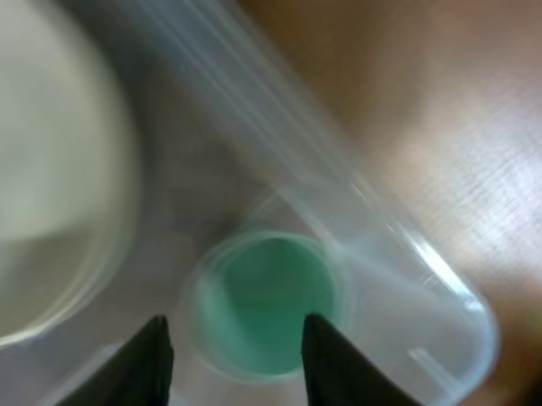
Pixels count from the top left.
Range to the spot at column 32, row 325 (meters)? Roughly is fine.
0.20 m

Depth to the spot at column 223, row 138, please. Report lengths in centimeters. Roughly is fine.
26 cm

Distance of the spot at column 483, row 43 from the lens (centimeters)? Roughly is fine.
28 cm

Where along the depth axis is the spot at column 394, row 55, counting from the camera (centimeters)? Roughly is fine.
27 cm

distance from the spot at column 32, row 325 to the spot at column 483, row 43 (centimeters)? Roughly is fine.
36 cm

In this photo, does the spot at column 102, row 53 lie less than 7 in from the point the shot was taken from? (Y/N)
N

